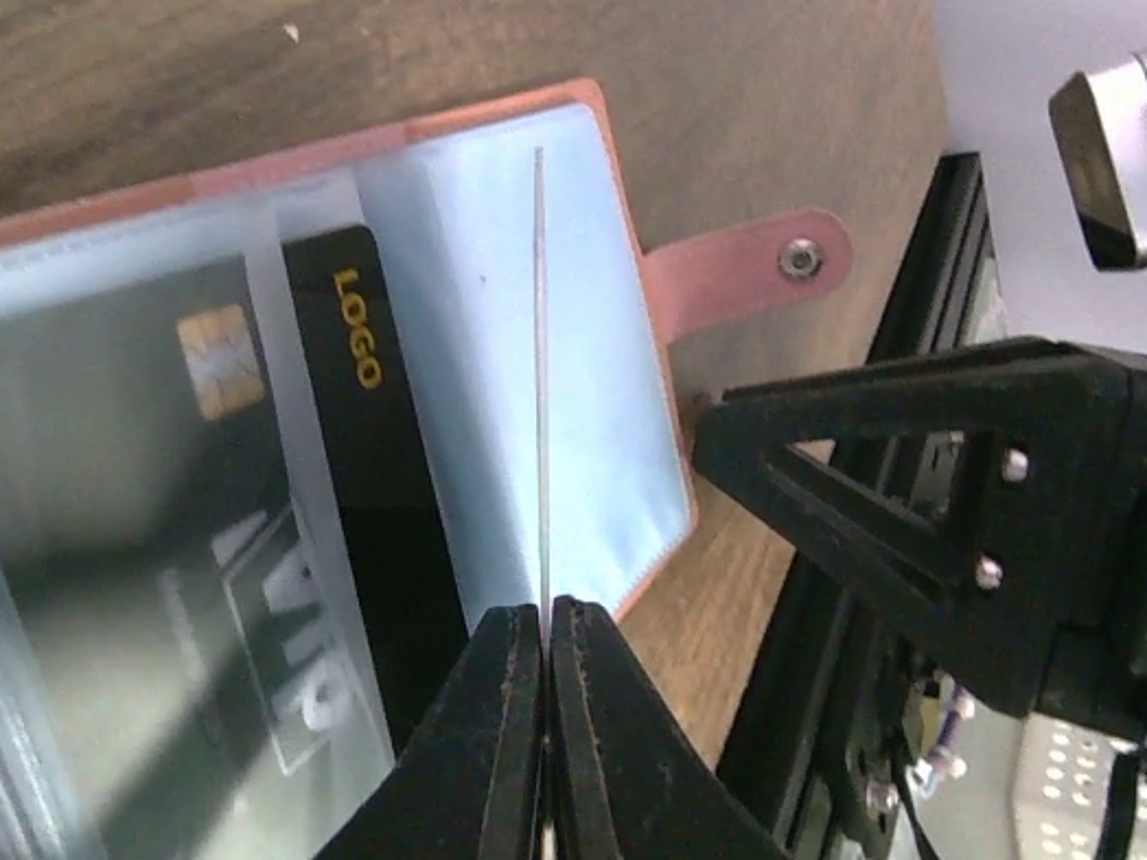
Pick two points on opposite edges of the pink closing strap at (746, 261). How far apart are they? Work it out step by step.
Physical span ≈ 2.1 cm
Edges: (735, 226), (761, 309)
Apparent span = √((761 - 735)² + (309 - 226)²) = 87 px
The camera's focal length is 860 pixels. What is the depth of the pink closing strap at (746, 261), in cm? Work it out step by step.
Depth = focal length · physical span / apparent span = 860 · 2.1 / 87 = 20.8 cm
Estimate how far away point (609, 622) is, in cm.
8.4
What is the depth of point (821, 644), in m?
0.276
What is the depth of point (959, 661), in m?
0.163
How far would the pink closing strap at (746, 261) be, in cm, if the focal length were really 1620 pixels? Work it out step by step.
Depth = focal length · physical span / apparent span = 1620 · 2.1 / 87 = 39.1 cm
